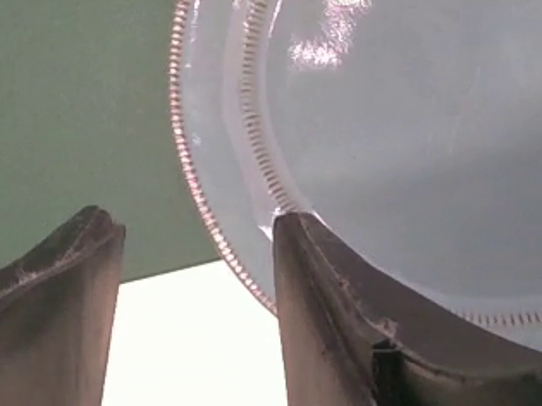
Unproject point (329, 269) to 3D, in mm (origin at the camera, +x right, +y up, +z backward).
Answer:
(9, -10, -106)

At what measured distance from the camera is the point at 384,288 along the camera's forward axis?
0.099m

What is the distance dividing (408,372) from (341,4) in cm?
20.1

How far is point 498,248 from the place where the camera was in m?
0.246

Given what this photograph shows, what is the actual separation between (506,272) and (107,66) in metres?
0.170

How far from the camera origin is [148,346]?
0.933 feet

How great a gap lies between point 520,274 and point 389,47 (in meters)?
0.091

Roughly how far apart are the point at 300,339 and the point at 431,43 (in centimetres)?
15.3

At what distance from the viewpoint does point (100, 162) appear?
10.85 inches

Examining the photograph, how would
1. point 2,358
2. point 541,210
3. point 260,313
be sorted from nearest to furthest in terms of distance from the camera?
point 2,358, point 541,210, point 260,313

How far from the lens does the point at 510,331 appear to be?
24.5 cm

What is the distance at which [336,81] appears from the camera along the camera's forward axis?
24.9 centimetres

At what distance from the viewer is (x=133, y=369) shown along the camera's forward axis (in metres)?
0.287

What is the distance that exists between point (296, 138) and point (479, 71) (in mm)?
68

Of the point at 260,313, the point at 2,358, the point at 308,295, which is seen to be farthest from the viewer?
the point at 260,313

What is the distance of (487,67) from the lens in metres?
0.239

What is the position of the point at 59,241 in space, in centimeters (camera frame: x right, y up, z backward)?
(-3.6, -0.7, -11.5)

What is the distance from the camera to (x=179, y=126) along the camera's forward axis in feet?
0.825

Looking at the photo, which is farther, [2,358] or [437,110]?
[437,110]

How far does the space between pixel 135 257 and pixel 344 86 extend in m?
0.110

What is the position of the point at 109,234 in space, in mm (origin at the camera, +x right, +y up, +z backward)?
(-34, -7, -141)

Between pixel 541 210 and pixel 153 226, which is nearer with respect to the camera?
pixel 541 210

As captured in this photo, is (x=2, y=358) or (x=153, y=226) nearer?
(x=2, y=358)
